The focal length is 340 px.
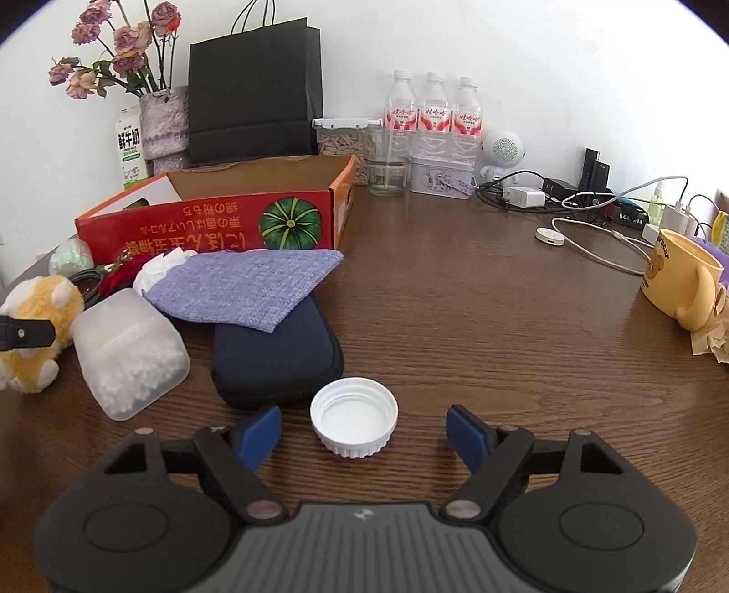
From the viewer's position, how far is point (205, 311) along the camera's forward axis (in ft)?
0.661

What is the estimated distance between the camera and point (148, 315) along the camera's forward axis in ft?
0.563

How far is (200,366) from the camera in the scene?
0.200m

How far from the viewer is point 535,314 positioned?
10.03 inches

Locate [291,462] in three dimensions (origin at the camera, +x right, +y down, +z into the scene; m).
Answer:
(-0.035, 0.063, 0.151)

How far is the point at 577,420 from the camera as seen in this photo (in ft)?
0.550

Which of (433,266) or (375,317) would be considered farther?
(433,266)

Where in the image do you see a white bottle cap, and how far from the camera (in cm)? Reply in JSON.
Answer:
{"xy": [353, 418], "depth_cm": 15.7}

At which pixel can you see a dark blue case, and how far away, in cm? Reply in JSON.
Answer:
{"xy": [278, 356], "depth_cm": 17.0}

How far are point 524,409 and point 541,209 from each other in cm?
48.3

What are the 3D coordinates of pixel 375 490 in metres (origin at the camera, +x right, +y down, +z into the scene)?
(0.004, 0.072, 0.141)

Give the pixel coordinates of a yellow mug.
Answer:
(684, 278)

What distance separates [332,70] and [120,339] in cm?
64.5

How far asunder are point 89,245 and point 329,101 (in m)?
0.520

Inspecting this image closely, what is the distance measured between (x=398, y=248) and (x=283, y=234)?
12.2 centimetres

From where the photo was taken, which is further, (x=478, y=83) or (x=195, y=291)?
(x=478, y=83)

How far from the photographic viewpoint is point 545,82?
0.480 meters

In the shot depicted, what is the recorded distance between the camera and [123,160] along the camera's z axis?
56.0 cm

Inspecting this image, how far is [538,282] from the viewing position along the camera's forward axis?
0.300 metres

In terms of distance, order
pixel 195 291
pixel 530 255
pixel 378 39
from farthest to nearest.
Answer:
pixel 378 39 → pixel 530 255 → pixel 195 291
